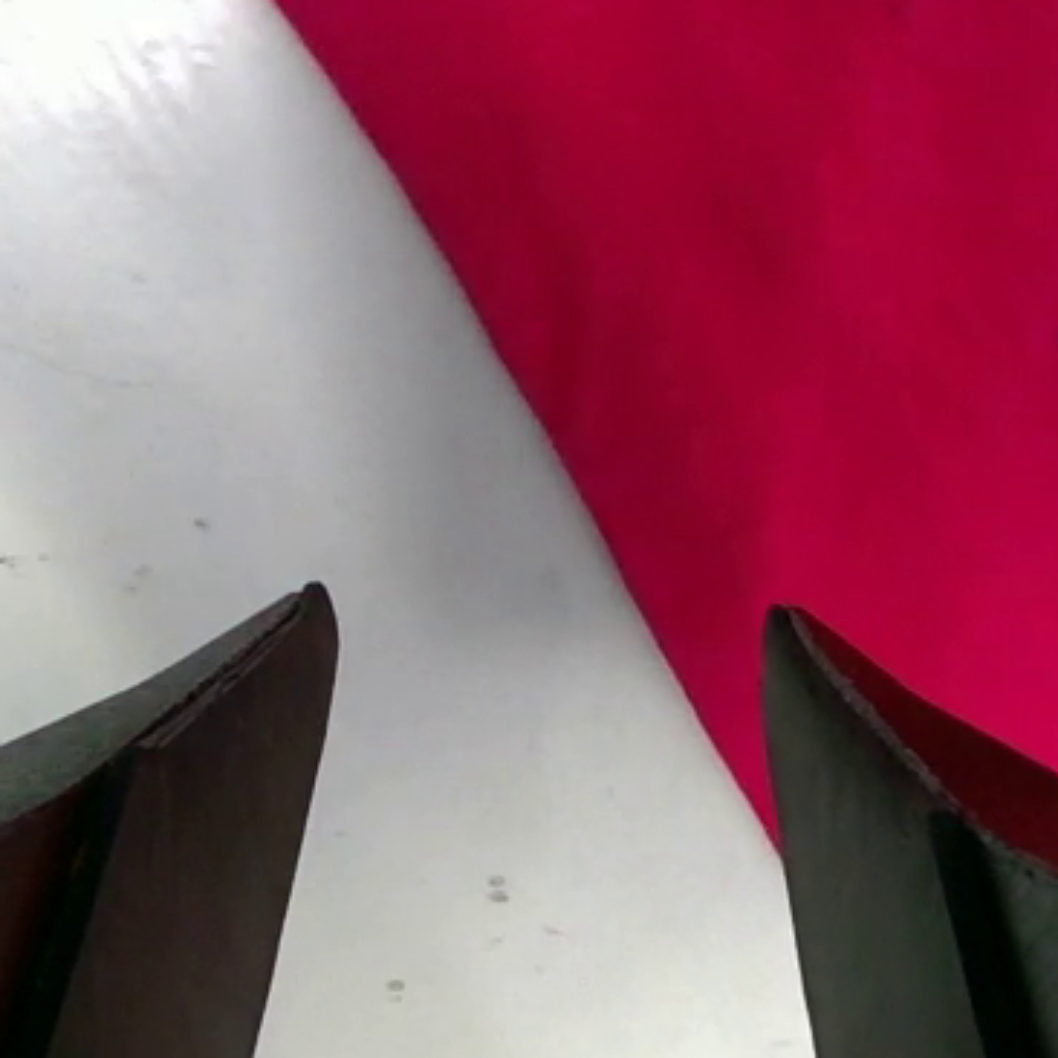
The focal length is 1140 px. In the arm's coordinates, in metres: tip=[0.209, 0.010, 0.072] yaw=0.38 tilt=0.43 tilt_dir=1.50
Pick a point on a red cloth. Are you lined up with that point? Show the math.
Red cloth: pixel (969, 200)
Where the gripper would land: (487, 410)
Gap right in the image ≈ 0.087 m
Gap up in the image ≈ 0.036 m
Image right, in the arm's axes = (cos(yaw), sin(yaw)) = (cos(0.38), sin(0.38)) = (0.929, 0.371)
Image up, in the arm's axes = (-sin(yaw), cos(yaw)) = (-0.371, 0.929)
Move = gap right × image right + gap up × image up = 0.087 × (0.929, 0.371) + 0.036 × (-0.371, 0.929) = (0.067, 0.066) m
Target = tip + move = (0.209, 0.010) + (0.067, 0.066) = (0.276, 0.076) m
Distance to move = √(0.067² + 0.066²) = 0.094 m
Lined up (within 0.02 m)? 0.094 ≥ 0.02, so no
